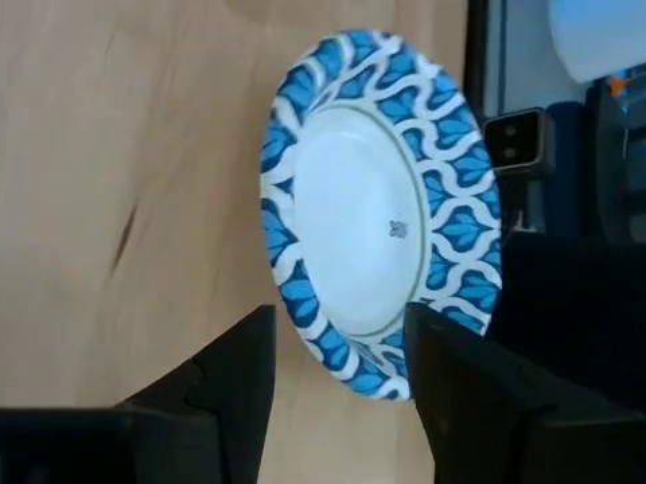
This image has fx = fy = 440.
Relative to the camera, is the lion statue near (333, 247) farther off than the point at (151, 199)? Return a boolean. No lion statue visible
Give a pixel on a single blue-and-white patterned bowl, and its distance along the optical axis in inches. (374, 249), 10.7 in
does the point at (179, 114) exceed 5 in in distance from the camera
Return a boolean. True
Estimate how far from the lens the point at (395, 187) is. [inches] Digits only. 10.9
